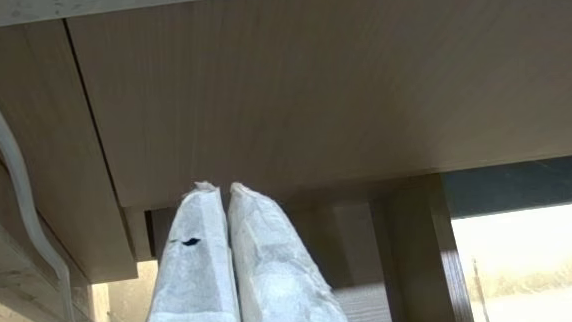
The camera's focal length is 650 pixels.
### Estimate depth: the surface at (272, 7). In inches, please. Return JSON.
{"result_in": 9.8}

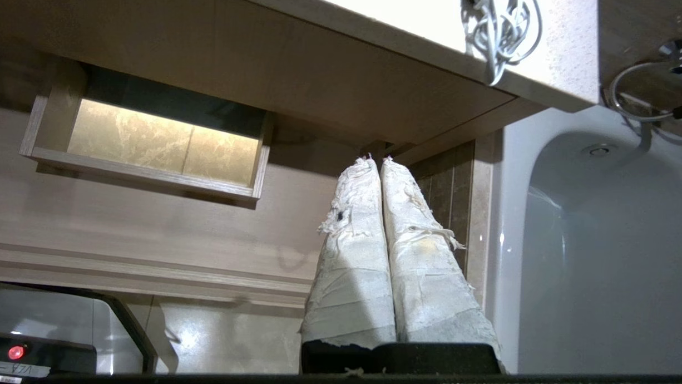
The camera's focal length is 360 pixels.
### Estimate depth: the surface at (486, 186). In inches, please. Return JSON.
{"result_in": 27.6}

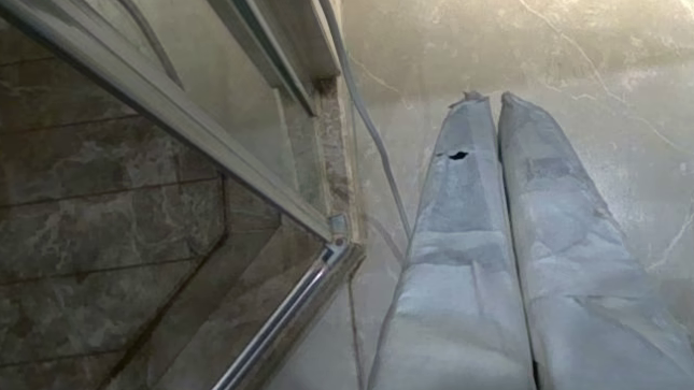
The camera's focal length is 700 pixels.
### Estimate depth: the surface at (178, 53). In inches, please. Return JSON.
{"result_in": 12.5}

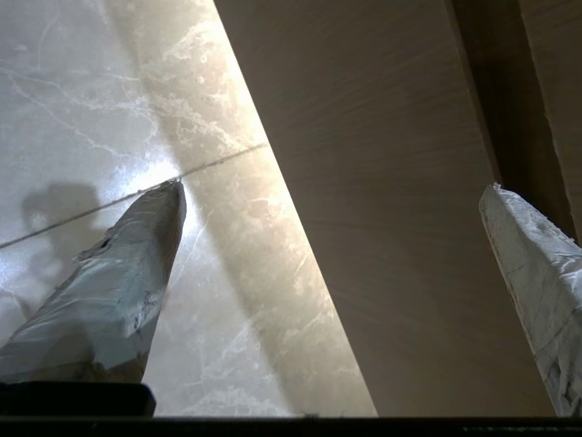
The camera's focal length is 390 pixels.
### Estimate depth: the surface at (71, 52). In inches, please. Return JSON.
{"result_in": 20.3}

